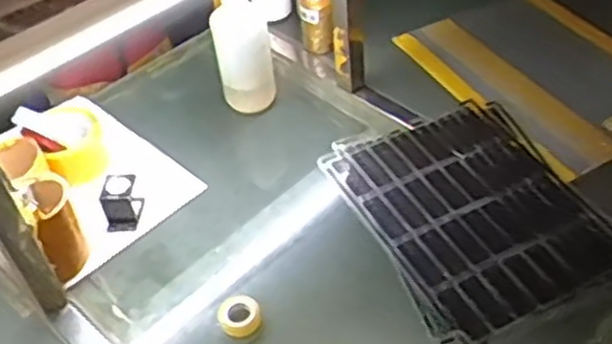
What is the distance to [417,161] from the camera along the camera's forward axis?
0.959 meters

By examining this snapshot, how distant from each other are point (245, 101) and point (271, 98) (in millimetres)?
37

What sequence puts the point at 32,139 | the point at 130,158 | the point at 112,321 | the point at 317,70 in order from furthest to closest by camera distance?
the point at 317,70
the point at 130,158
the point at 32,139
the point at 112,321

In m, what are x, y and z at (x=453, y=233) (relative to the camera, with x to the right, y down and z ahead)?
(0.176, 0.073, 0.857)

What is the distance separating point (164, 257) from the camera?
861mm

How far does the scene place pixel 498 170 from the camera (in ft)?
3.062

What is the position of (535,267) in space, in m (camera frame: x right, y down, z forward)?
(0.260, 0.108, 0.813)

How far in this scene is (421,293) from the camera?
799mm

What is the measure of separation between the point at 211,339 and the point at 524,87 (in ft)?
1.941

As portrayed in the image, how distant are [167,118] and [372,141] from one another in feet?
0.970

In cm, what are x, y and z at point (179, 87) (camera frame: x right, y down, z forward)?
(-17.9, -12.0, 104.3)

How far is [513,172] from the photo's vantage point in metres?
0.930

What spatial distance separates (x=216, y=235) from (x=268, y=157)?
0.609 ft

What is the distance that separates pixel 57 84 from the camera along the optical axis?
173.1 cm

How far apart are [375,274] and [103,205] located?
336 millimetres

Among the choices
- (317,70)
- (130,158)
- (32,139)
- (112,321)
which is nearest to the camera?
(112,321)

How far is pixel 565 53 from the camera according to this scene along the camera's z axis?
3.579ft

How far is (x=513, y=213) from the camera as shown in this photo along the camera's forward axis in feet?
2.903

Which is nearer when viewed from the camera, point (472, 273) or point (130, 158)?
point (472, 273)

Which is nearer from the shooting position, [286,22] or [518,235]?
[518,235]

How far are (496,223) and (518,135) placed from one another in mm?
162

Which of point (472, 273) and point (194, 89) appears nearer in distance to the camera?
point (472, 273)

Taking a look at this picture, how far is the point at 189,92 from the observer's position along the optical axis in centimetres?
104.4
